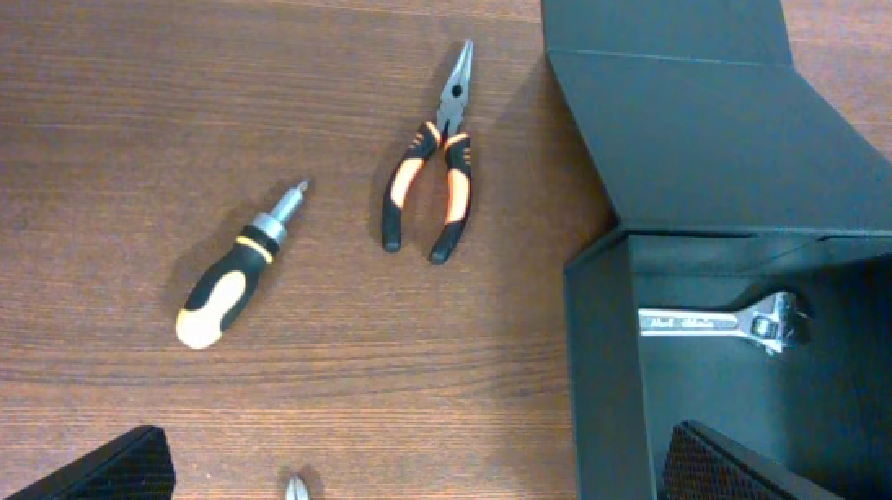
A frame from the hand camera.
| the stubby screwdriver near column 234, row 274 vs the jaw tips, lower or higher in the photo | higher |
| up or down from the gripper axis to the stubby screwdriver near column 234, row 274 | down |
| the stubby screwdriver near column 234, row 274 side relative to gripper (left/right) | left |
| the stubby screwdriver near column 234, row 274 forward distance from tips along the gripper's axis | 19 cm |
